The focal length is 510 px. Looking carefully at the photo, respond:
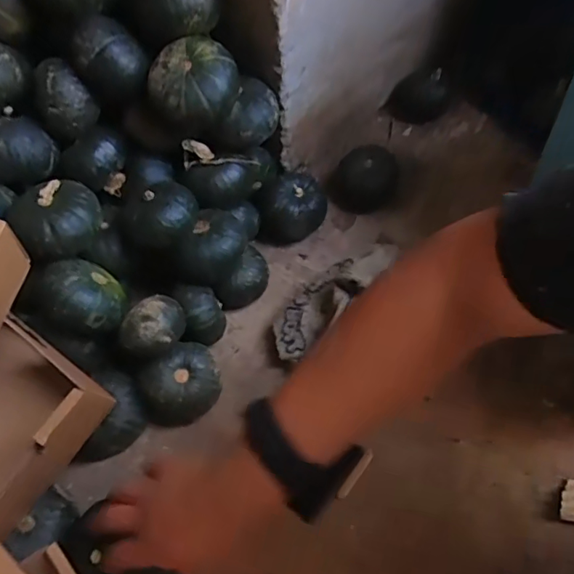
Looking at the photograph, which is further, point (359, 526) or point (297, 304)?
point (297, 304)

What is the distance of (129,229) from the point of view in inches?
20.71

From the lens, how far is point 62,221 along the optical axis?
0.502 m

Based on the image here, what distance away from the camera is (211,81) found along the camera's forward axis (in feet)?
1.668

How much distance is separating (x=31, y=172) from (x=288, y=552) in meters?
0.470

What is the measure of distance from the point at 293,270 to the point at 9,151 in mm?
343

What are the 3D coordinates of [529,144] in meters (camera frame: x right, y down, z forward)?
(0.374, -0.219, 0.780)

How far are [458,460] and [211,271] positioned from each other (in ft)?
1.112

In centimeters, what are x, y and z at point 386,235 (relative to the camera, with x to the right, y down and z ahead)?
(13.2, -6.9, 67.5)

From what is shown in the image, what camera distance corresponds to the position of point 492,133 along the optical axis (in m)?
0.788

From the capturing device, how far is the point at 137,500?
1.303ft

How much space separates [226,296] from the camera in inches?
23.93

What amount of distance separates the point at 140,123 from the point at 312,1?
0.729 ft

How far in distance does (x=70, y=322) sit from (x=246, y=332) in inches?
8.08

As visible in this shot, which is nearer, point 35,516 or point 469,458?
point 35,516

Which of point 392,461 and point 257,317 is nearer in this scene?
point 392,461

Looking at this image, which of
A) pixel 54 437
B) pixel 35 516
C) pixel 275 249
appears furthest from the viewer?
pixel 275 249

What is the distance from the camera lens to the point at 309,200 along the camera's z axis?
0.651 metres

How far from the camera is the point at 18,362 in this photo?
0.486 meters

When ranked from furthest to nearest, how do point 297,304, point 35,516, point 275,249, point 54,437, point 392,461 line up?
point 275,249 > point 297,304 > point 392,461 > point 35,516 > point 54,437

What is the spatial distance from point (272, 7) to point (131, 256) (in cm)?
28.8

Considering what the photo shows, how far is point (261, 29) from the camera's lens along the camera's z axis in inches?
20.70

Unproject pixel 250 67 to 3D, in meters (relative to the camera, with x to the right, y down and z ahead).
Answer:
(-0.041, -0.248, 0.583)
